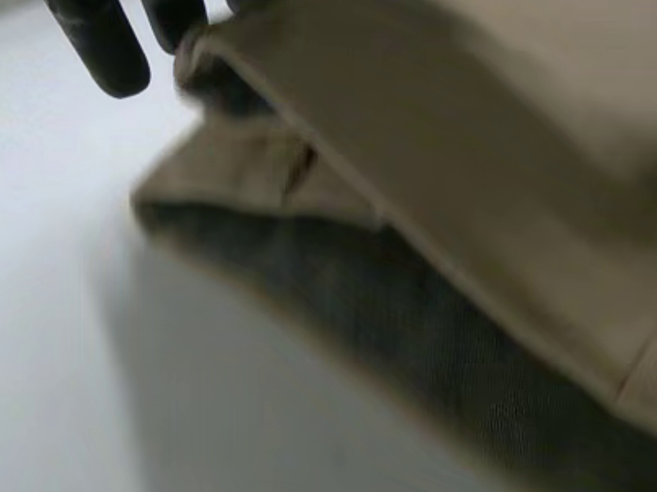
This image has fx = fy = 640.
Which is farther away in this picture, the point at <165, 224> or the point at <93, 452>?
The point at <165, 224> sits farther back.

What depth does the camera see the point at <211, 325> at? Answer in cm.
The point at <211, 325> sits about 31.0 cm away.

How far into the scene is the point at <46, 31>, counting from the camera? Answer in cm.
It's roughly 54.6 cm from the lens.

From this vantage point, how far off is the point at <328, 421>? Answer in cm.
Roughly 26.9 cm.

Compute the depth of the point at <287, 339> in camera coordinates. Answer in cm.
About 29.9 cm from the camera.

